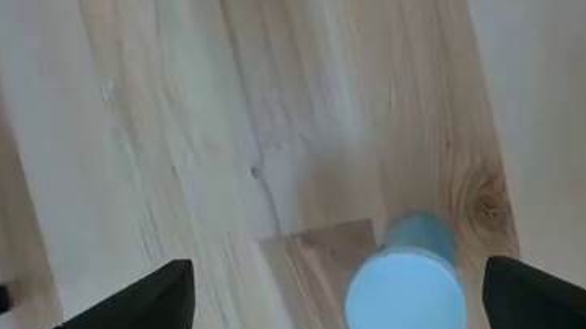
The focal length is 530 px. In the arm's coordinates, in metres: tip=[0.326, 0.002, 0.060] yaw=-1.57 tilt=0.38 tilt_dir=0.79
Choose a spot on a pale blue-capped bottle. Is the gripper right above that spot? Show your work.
Pale blue-capped bottle: pixel (406, 307)
Where the gripper would land: (344, 275)
Offset right in the picture ≈ 0.013 m
Offset up in the picture ≈ -0.006 m
Picture right, in the arm's axes = (cos(yaw), sin(yaw)) = (cos(-1.57), sin(-1.57)) = (0.001, -1.000)
Picture up, in the arm's axes = (-sin(yaw), cos(yaw)) = (1.000, 0.001)
Move = offset right * picture right + offset up * picture up = 0.013 * (0.001, -1.000) + (-0.006) * (1.000, 0.001) = (-0.006, -0.013) m
Goal = tip + move = (0.326, 0.002) + (-0.006, -0.013) = (0.320, -0.011) m
Length of the move = sqrt((-0.006)^2 + (-0.013)^2) = 0.014 m
Lined up (within 0.02 m)? 0.014 < 0.02, so yes
